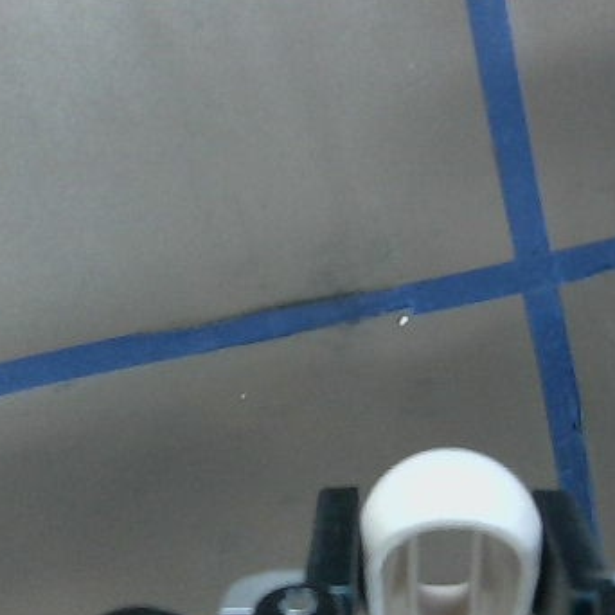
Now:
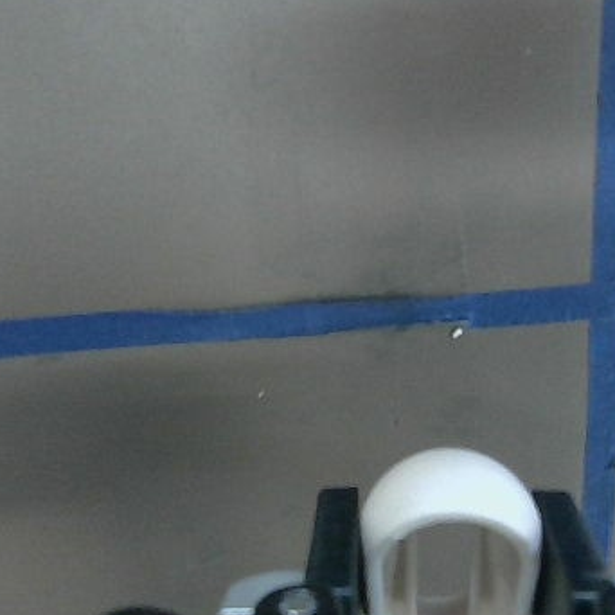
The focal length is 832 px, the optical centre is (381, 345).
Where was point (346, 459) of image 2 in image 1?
[327, 448]
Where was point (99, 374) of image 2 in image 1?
[107, 395]
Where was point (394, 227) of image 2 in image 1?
[330, 234]
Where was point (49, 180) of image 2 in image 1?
[44, 236]
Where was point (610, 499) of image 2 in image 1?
[580, 462]
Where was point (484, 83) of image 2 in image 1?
[382, 99]
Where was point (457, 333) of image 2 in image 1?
[404, 321]
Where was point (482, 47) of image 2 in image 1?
[374, 70]
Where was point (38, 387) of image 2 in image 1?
[60, 411]
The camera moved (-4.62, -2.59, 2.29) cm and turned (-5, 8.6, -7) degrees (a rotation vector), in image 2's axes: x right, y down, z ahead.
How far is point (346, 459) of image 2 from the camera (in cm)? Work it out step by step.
Match in image 1: (327, 448)
Lens distortion: small
Without the rotation = (327, 448) rotated by (5, -8.6, 7) degrees = (192, 361)
Shift in x = 192 − 346 = -154 px
Pixels from centre = 192 − 381 = -189 px
Depth = (focal length × move right − pixels from centre × move ahead) ÷ shift = (832 × (-4.62) − (-189) × 2.29) ÷ (-154) = (-3843.84 − (-432.81)) ÷ (-154) = -3411.03 ÷ (-154) = 22.1 cm
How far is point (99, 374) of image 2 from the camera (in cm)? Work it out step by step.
Match in image 1: (107, 395)
Lens distortion: small
Without the rotation = (107, 395) rotated by (5, -8.6, 7) degrees = (-40, 279)
Shift in x = -40 − 99 = -139 px
Pixels from centre = -40 − 381 = -421 px
Depth = (focal length × move right − pixels from centre × move ahead) ÷ shift = (832 × (-4.62) − (-421) × 2.29) ÷ (-139) = (-3843.84 − (-964.09)) ÷ (-139) = -2879.75 ÷ (-139) = 20.7 cm
